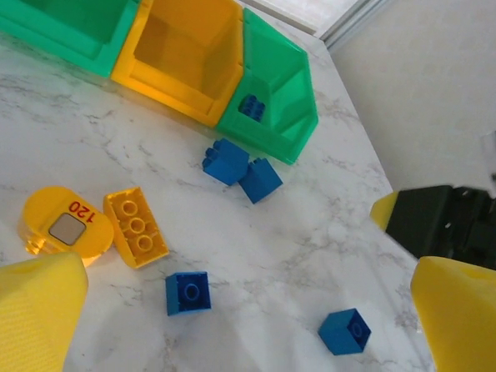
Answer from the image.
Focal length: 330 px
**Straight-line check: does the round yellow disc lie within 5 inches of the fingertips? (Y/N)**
N

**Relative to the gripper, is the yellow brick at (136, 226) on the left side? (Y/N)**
Y

